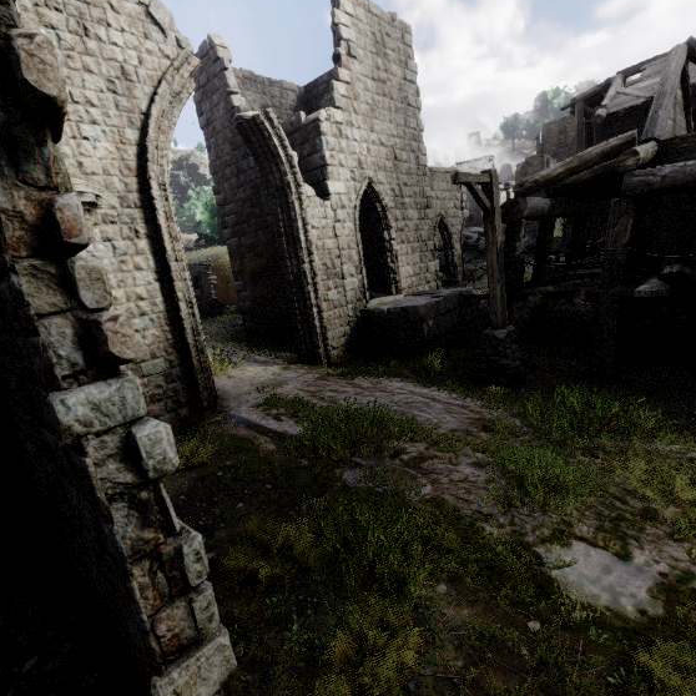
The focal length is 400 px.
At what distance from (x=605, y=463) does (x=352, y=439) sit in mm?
3895

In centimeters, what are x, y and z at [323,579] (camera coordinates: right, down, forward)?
(-28, 253, 438)

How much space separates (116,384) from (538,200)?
11.2 metres

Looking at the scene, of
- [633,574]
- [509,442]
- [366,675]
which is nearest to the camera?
[366,675]

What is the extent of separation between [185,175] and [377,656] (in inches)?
2486

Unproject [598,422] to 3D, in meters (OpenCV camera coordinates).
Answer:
(4.02, 1.20, 6.58)

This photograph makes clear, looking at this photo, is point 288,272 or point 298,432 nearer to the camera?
point 298,432

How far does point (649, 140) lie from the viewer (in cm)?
998

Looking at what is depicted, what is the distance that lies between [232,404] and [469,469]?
5.42m

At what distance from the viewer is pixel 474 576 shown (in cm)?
433

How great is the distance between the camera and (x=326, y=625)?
155 inches

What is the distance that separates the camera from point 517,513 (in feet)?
16.7

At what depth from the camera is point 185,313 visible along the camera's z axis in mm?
8372

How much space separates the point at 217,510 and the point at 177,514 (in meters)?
0.59

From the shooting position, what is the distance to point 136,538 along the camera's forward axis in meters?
2.61

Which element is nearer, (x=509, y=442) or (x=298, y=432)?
(x=509, y=442)

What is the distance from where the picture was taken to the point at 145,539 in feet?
8.66

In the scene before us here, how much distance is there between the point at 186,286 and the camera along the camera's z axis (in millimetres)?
8464

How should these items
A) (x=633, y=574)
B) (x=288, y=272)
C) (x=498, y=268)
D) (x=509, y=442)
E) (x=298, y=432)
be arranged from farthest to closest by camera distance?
(x=288, y=272) > (x=498, y=268) > (x=298, y=432) > (x=509, y=442) > (x=633, y=574)

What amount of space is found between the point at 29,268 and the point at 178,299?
570 centimetres

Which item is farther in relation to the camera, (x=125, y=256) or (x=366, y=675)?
(x=125, y=256)

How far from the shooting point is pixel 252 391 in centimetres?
990

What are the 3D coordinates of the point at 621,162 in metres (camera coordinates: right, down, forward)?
(5.55, -3.78, 8.28)
